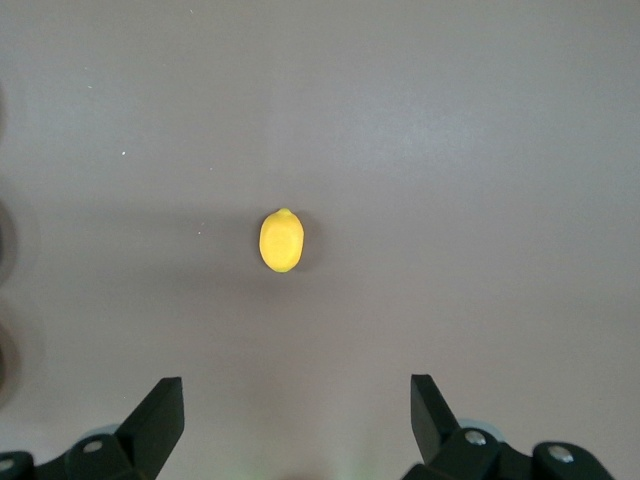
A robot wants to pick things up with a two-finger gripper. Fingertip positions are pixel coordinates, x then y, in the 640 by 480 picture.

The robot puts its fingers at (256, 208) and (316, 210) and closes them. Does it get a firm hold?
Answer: No

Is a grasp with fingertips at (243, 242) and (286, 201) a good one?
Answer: No

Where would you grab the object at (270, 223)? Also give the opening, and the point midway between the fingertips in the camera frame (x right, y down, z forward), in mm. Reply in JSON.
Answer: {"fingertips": [[255, 238], [311, 239]], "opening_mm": 81, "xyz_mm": [-57, -4, 561]}

